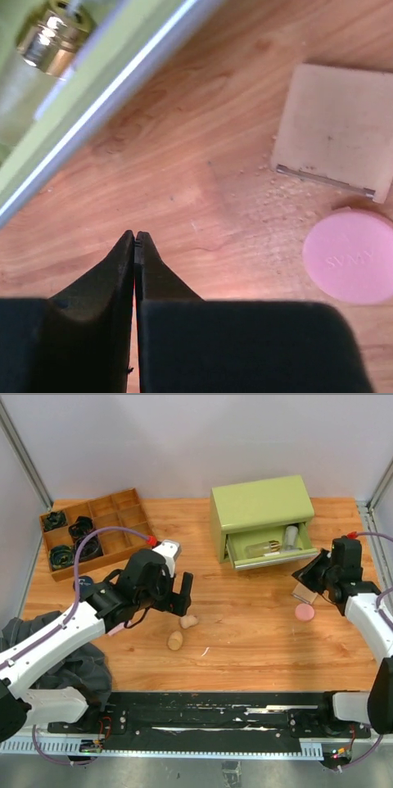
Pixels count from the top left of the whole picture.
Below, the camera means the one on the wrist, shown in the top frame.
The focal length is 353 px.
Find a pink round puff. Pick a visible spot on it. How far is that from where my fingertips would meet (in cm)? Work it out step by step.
Where the fingertips would meet: at (136, 240), depth ~ 14.9 cm
Pink round puff: at (357, 256), depth ~ 19.7 cm
Forward = object depth - fingertip depth = 19.7 - 14.9 = 4.8 cm
Right of the fingertips ~ 12.2 cm
Down from the fingertips ~ 1.6 cm
Total distance = sqrt(forward**2 + right**2 + down**2) = sqrt(4.8**2 + 12.2**2 + 1.6**2) = 13.2 cm
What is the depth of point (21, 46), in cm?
19.6
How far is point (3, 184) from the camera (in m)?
0.193
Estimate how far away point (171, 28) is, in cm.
12.5
